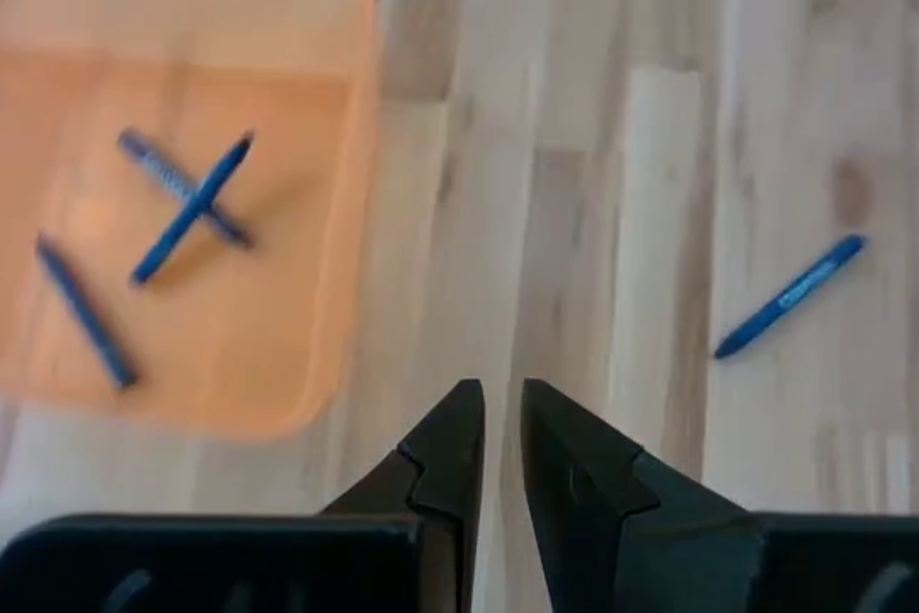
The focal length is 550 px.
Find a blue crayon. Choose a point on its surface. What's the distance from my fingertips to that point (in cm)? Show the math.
Where the fingertips would meet: pixel (510, 408), depth ~ 11.0 cm
Blue crayon: pixel (843, 252), depth ~ 25.2 cm
Ahead = object depth - fingertip depth = 25.2 - 11.0 = 14.2 cm
Right of the fingertips ~ 16.7 cm
Down from the fingertips ~ -4.6 cm
Straight-line distance = sqrt(ahead**2 + right**2 + down**2) = sqrt(14.2**2 + 16.7**2 + (-4.6)**2) = 22.4 cm
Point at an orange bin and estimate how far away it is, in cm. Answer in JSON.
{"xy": [57, 70], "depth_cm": 28.3}
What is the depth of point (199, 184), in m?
0.270
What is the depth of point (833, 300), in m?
0.252
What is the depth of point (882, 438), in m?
0.240
